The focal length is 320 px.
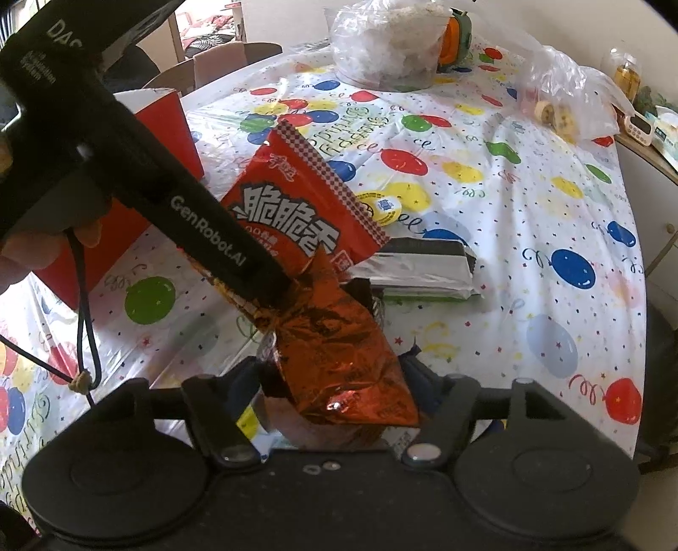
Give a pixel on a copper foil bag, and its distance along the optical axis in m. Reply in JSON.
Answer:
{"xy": [343, 360], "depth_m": 0.117}

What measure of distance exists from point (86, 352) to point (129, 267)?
8.9 cm

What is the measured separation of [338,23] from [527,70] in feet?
1.07

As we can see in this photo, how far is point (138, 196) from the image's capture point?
77 millimetres

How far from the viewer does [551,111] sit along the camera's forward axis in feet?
1.19

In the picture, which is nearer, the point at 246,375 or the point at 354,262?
the point at 246,375

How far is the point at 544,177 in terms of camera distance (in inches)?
11.90

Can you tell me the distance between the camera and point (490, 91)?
456 mm

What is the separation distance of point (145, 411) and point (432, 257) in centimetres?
19.4

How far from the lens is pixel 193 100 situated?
48.5cm

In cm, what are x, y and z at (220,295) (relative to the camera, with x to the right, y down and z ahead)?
(-8.3, 0.5, 22.5)

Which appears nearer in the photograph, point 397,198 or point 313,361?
point 313,361

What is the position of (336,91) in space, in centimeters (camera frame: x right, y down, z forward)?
(0.6, -31.6, 43.6)

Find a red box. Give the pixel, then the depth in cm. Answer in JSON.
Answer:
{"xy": [165, 123], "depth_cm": 23.8}

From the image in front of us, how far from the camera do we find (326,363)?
4.59 inches

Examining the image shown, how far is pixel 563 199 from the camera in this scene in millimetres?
280

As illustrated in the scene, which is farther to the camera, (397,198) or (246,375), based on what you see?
(397,198)

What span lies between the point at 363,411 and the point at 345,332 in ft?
0.11

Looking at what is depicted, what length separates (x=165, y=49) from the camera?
1426 millimetres
